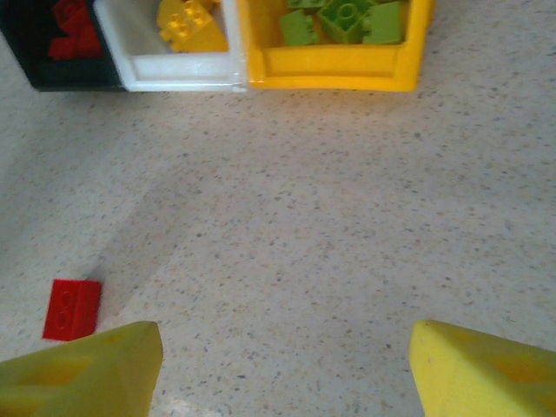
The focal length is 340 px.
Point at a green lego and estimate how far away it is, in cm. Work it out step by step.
Pixel: (296, 25)
Edges: (282, 34), (313, 24)
Apparent span = √((313 − 282)² + (34 − 24)²) = 33 px
Actual span ≈ 2.4 cm
Depth = focal length × actual span ÷ apparent span = 340 × 2.4 ÷ 33 = 24.7 cm
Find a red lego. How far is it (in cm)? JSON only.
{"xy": [72, 313], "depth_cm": 27.0}
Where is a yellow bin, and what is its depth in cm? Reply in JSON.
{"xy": [352, 67], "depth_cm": 22.7}
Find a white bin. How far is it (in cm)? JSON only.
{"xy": [145, 61], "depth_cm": 27.8}
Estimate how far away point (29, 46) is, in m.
0.32
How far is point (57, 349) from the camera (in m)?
0.07
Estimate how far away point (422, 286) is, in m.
0.22
